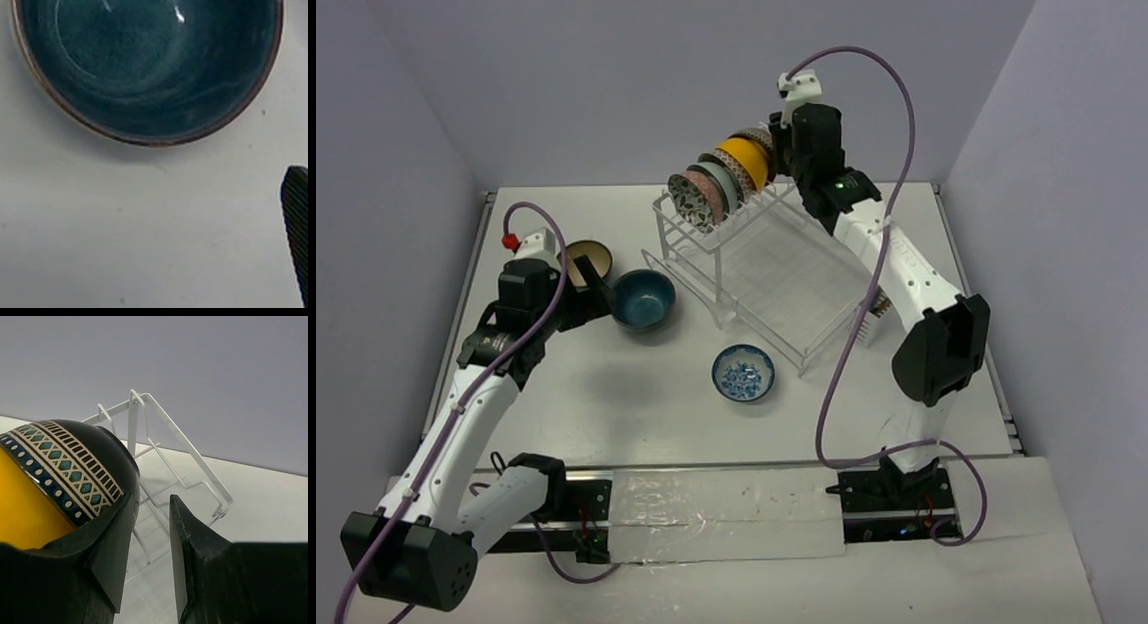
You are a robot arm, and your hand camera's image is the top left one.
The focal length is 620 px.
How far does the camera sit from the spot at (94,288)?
I'd estimate 34.7cm.
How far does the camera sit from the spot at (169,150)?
I'd estimate 36.4cm.
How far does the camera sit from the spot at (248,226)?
I'd estimate 38.7cm.
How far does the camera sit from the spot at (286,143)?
I'd estimate 39.8cm.
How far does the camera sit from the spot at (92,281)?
I'd estimate 34.7cm.
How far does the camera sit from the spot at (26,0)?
I'd estimate 27.9cm.
